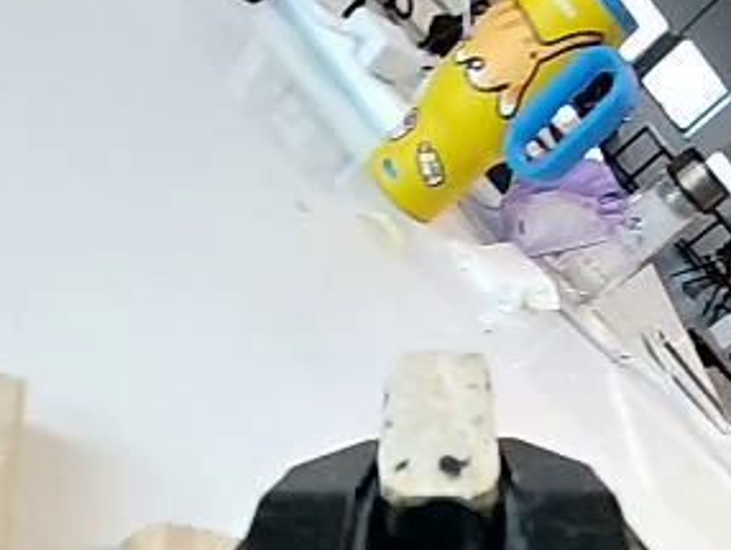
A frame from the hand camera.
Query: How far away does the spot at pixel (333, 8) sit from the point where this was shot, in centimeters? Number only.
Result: 73.9
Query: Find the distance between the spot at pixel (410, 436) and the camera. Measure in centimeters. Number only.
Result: 8.3
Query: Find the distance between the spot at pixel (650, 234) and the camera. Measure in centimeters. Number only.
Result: 78.3
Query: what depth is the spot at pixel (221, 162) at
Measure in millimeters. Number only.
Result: 427
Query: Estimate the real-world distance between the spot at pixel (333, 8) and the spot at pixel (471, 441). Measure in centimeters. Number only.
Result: 70.3
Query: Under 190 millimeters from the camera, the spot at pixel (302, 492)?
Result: Yep
